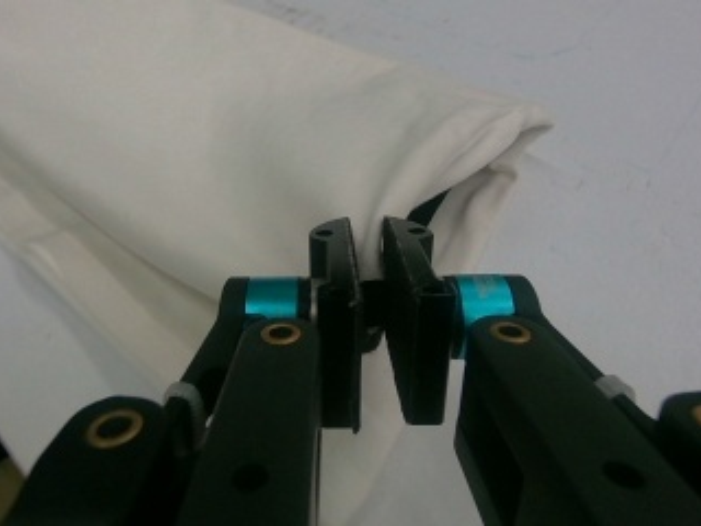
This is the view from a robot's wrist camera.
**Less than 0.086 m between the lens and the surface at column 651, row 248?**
No

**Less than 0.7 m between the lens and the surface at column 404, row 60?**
Yes

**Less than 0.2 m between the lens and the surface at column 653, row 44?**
No

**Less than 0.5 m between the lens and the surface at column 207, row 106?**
Yes

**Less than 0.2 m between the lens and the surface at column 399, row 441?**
Yes

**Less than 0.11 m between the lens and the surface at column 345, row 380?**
Yes

